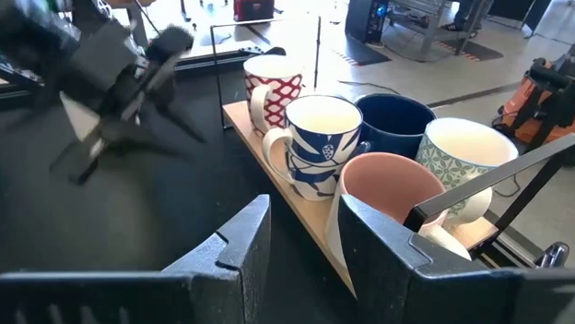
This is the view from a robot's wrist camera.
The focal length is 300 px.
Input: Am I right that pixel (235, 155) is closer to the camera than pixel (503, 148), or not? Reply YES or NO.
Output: NO
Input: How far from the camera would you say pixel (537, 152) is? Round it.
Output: 0.22 m.
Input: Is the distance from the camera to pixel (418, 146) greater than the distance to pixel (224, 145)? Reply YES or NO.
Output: NO
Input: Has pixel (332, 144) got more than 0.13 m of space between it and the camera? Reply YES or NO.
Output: YES
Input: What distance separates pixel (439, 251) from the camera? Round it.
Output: Maybe 0.07 m.
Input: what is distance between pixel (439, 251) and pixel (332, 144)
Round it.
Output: roughly 0.23 m
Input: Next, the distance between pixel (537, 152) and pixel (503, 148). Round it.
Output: ~0.07 m
